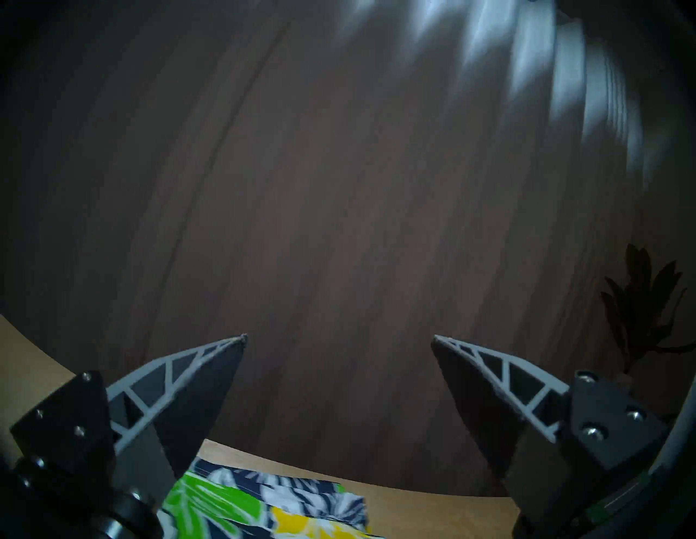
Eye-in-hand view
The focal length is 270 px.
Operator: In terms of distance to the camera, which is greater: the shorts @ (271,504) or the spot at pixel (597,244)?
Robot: The farther one is the spot at pixel (597,244).
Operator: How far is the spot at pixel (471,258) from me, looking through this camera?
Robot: Depth: 90.0 centimetres.
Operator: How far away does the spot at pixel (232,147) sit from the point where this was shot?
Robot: 78.2 centimetres or so.
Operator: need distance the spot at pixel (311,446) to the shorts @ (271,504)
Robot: 76.0 centimetres or so.
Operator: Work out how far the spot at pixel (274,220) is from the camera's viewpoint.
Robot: The camera is 81.8 centimetres from the spot at pixel (274,220).
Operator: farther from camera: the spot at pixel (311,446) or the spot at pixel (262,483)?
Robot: The spot at pixel (311,446) is further away.
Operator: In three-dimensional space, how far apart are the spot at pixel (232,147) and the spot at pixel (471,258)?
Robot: About 86.9 centimetres.
